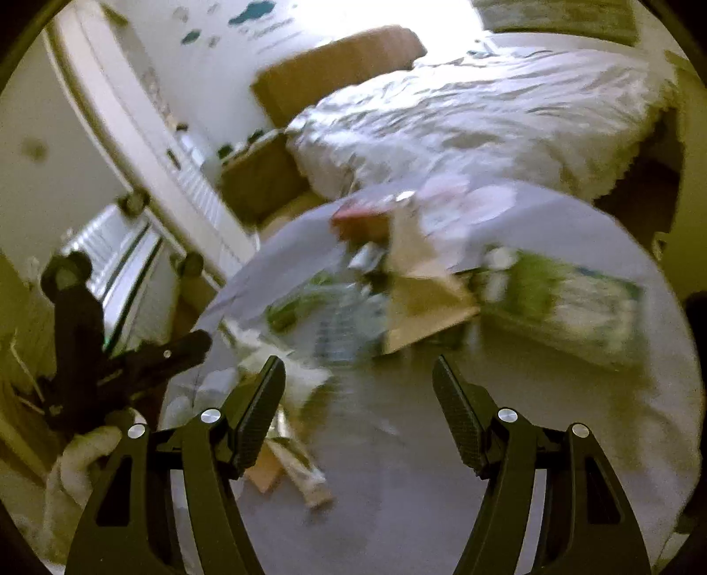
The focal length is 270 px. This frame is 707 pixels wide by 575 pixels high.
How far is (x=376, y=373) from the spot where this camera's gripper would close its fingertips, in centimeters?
8.2

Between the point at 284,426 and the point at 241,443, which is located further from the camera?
the point at 284,426

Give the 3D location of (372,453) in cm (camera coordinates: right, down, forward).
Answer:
(1.1, 10.8, 16.6)

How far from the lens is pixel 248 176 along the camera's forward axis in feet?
5.772

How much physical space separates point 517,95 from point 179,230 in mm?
1414

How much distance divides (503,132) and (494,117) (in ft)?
0.384

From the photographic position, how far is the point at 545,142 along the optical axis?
1.348ft

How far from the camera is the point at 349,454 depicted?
0.172m

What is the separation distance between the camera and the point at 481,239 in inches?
9.26

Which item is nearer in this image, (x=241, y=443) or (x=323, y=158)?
(x=241, y=443)

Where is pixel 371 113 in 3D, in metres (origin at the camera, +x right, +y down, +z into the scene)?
(0.080, -0.962, 1.216)

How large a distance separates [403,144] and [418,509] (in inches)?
27.58

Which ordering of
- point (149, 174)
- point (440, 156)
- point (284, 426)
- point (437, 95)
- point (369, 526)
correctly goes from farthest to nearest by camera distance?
point (437, 95) → point (149, 174) → point (440, 156) → point (284, 426) → point (369, 526)

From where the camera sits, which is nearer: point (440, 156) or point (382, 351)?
point (382, 351)

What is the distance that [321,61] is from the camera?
1624mm

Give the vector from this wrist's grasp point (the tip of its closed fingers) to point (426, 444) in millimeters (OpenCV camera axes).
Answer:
(44, 61, 27)

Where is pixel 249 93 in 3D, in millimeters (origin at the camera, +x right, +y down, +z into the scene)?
(-877, -1652, 1660)

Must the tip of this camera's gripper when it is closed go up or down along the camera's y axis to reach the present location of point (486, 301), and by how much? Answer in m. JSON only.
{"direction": "up", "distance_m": 0.033}

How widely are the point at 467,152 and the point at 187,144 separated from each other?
214.2 centimetres

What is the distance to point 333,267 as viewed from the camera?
12.05 inches

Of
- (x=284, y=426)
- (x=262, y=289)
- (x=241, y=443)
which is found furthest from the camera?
(x=262, y=289)

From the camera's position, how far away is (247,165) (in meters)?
1.706

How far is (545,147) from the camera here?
1.344 ft

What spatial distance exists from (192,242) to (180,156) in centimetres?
74.1

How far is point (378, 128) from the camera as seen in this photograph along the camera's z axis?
1016 mm

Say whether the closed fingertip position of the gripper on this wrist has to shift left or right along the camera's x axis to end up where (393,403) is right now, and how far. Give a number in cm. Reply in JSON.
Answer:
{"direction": "right", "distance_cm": 2.5}

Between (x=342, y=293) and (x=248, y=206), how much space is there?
1.924 meters
